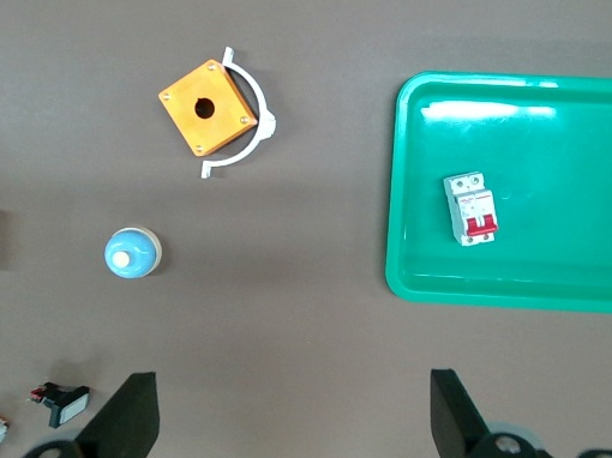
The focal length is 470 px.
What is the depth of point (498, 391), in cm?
58.9
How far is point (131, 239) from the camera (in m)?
0.550
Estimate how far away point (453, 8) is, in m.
0.517
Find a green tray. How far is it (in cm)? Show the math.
Pixel: (586, 161)
Opposite edges: (538, 308), (551, 77)
Apparent size = sqrt((551 - 538)^2 + (308 - 77)^2) = 231 px
Physical size: about 26.4 cm
Distance from the camera = focal length * physical size / apparent size = 470 * 26.4 / 231 = 53.7 cm
